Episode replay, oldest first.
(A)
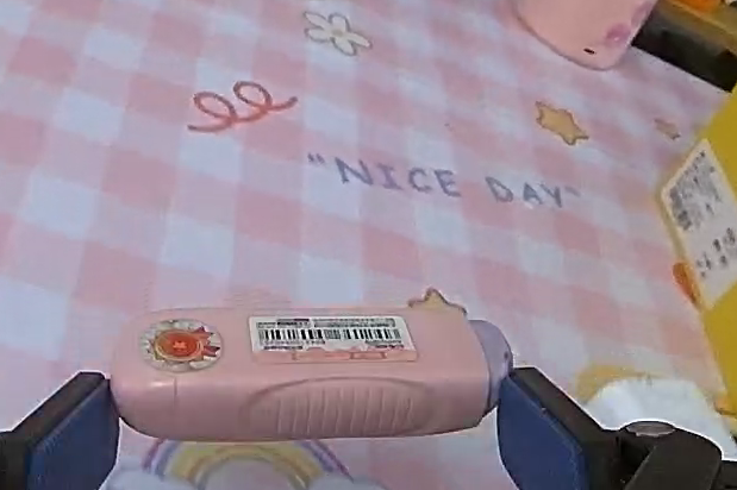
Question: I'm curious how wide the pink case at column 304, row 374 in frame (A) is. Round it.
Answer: About 2 cm.

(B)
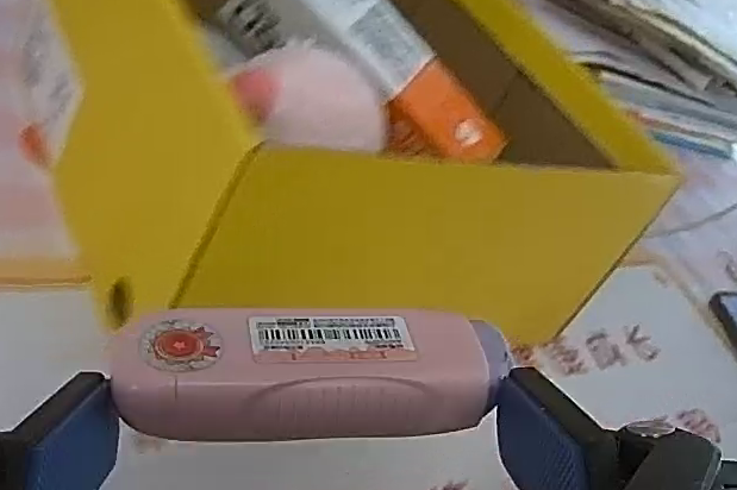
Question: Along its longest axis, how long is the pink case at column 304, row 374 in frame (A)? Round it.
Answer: Maybe 7 cm.

